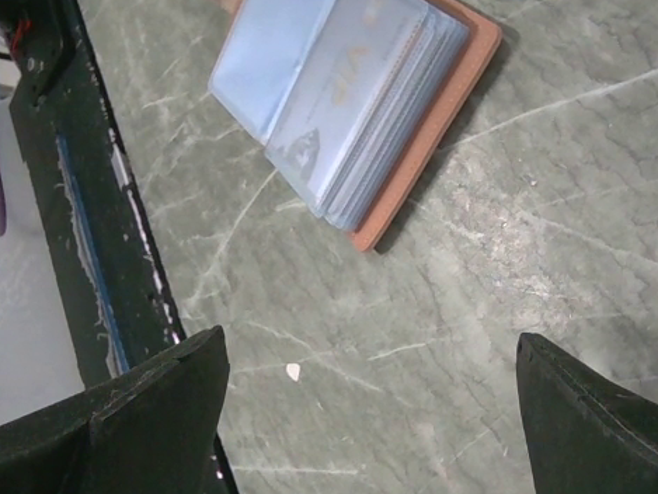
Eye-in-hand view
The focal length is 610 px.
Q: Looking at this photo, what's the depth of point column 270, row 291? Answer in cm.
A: 31.4 cm
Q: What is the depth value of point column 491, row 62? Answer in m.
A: 0.229 m
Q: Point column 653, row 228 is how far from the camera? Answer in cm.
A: 18.4 cm
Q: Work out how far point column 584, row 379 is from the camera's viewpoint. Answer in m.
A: 0.104 m
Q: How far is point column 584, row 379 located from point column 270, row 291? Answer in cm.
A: 22.3 cm
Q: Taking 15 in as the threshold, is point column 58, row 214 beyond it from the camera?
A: Yes
